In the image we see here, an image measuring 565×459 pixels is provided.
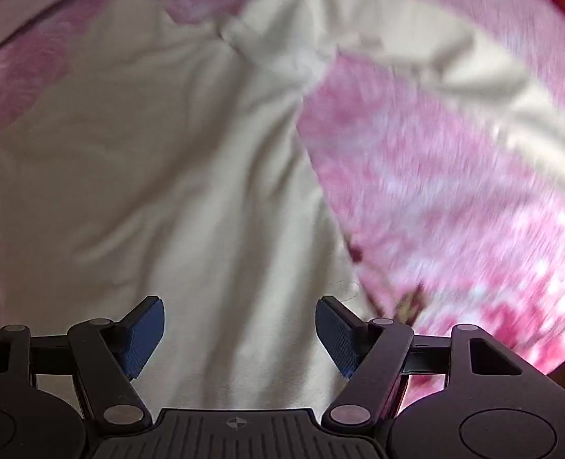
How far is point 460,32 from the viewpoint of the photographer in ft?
1.112

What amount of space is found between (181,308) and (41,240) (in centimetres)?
18.0

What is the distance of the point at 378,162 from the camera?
33.8 centimetres

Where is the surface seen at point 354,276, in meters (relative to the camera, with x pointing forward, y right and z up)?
(0.297, 0.057, -0.036)

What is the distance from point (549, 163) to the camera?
0.311 m

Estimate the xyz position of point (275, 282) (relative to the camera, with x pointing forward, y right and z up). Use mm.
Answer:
(302, -5, -42)

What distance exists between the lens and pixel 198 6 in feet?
1.546

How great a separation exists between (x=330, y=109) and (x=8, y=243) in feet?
1.232

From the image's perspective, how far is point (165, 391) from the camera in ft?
0.910

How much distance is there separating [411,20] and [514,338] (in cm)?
32.2

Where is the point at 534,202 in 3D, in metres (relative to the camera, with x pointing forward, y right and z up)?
(0.300, 0.234, 0.021)

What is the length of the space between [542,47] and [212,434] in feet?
1.754

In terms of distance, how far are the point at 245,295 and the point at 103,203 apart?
0.577ft

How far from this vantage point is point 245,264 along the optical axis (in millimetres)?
312

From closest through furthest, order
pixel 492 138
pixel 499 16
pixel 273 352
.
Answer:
pixel 273 352, pixel 492 138, pixel 499 16

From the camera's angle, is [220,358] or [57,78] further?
[57,78]

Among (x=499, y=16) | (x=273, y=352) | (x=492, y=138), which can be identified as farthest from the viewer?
(x=499, y=16)

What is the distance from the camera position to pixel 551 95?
0.339 m

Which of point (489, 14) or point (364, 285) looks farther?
point (489, 14)

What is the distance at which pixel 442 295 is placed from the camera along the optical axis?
0.285 m

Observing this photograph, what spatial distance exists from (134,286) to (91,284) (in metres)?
0.047

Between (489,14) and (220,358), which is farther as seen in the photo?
(489,14)

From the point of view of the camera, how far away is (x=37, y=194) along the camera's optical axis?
371mm
